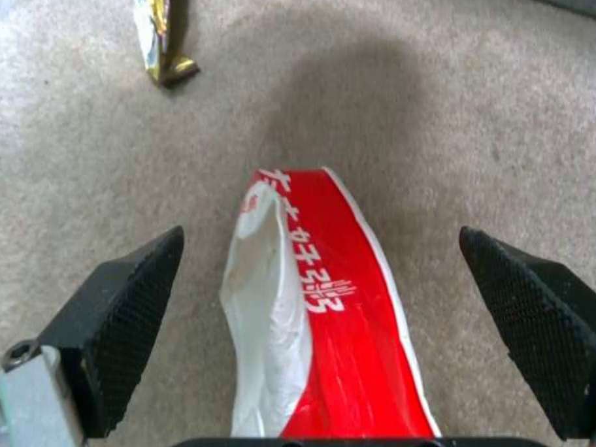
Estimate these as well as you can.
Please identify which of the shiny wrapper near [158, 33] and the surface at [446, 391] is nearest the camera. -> The surface at [446, 391].
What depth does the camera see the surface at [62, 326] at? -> About 7.3 centimeters.
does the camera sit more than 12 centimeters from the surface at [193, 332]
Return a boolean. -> True
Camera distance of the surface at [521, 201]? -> About 21.4 centimeters.
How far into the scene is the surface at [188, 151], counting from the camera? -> About 26.0 centimeters.
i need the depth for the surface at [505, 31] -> About 28.0 centimeters.
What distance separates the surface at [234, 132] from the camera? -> About 26.5 centimeters.
